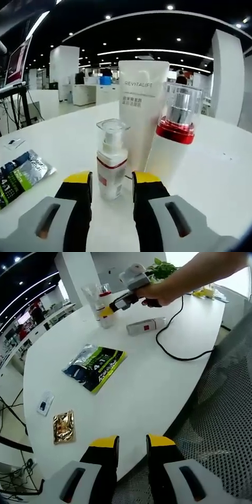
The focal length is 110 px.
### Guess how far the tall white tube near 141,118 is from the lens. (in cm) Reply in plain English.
The tall white tube near 141,118 is at a depth of 11.6 cm.

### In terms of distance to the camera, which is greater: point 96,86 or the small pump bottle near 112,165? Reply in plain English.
Measured from the camera, the farther of point 96,86 and the small pump bottle near 112,165 is point 96,86.

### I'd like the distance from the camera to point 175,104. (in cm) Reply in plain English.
The camera sees point 175,104 at a depth of 9.1 cm.

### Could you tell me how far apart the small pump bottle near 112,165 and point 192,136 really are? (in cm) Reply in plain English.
The vector from the small pump bottle near 112,165 to point 192,136 has a length of 8.1 cm.

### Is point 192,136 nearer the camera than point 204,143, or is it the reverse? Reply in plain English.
When point 192,136 and point 204,143 are compared by distance to the camera, the closer is point 192,136.

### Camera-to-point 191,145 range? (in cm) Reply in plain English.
The depth of point 191,145 is 30.5 cm.

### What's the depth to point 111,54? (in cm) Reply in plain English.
As far as I can tell, point 111,54 is 463.6 cm from the camera.

